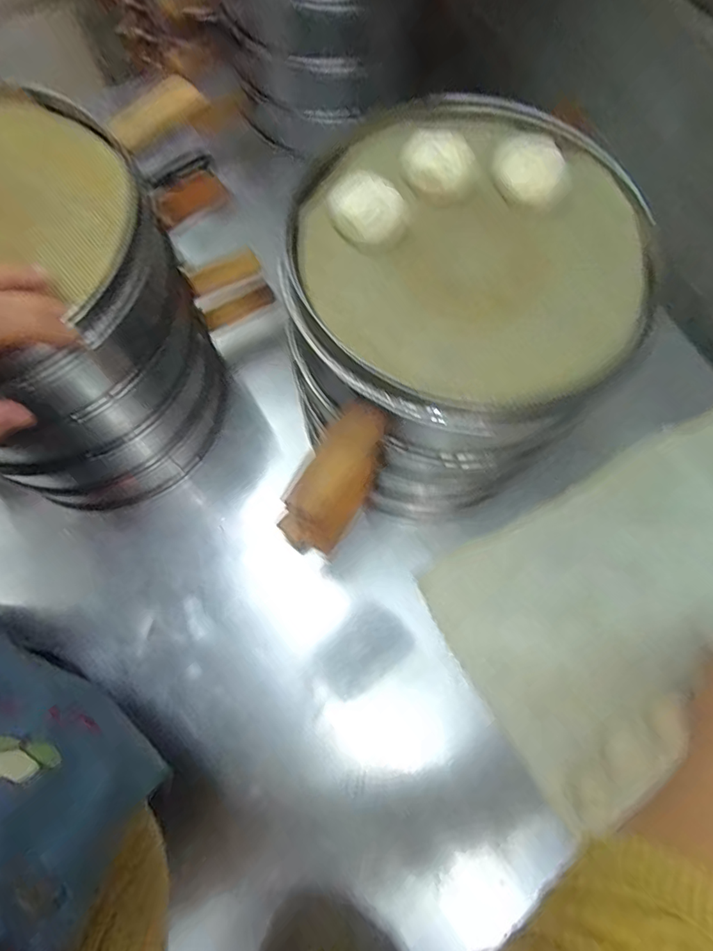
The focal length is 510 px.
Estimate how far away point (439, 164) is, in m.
0.329
